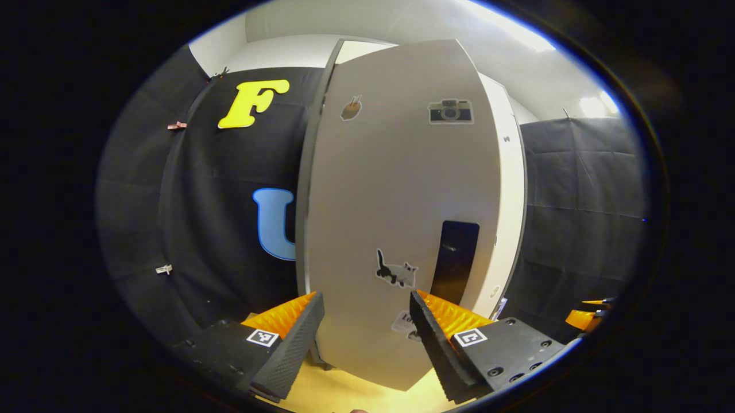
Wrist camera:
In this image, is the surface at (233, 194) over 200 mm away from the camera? yes
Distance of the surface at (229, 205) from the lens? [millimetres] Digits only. 553
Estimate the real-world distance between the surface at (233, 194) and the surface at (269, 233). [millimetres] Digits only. 220
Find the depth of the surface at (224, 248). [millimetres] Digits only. 541
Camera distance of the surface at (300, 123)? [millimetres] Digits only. 641
